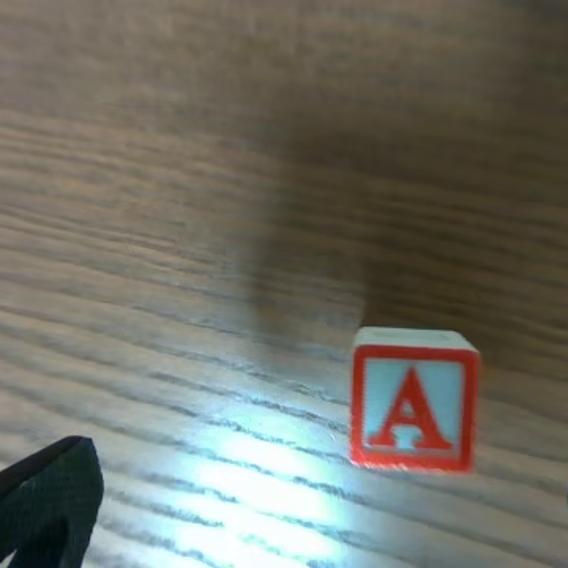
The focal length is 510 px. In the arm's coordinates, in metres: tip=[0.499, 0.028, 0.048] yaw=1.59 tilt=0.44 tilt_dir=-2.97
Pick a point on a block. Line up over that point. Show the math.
Block: pixel (415, 365)
Spot straight below the gripper: (340, 394)
Offset right in the picture: about 0.019 m
Offset up in the picture: about 0.015 m
Picture right, in the arm's axes = (cos(yaw), sin(yaw)) = (cos(1.59), sin(1.59)) = (-0.019, 1.000)
Picture up, in the arm's axes = (-sin(yaw), cos(yaw)) = (-1.000, -0.019)
Move = offset right * picture right + offset up * picture up = 0.019 * (-0.019, 1.000) + 0.015 * (-1.000, -0.019) = (-0.015, 0.019) m
New position = tip + move = (0.499, 0.028) + (-0.015, 0.019) = (0.484, 0.047) m
Length of the move = sqrt((-0.015)^2 + 0.019^2) = 0.024 m
Lined up to begin with (within 0.02 m)? 0.024 >= 0.02, so no
